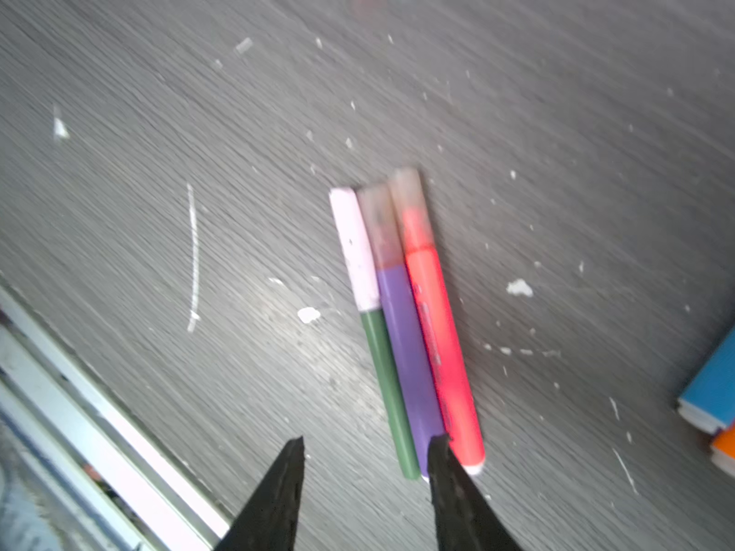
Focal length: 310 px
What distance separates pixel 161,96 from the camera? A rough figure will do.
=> 18 centimetres.
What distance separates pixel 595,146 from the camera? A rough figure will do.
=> 14 centimetres.
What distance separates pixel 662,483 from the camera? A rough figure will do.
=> 14 centimetres.
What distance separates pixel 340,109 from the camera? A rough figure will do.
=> 16 centimetres.
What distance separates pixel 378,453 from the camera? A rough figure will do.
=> 16 centimetres.
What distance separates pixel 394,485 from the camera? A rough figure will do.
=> 16 centimetres.
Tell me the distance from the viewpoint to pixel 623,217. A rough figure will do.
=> 14 centimetres.
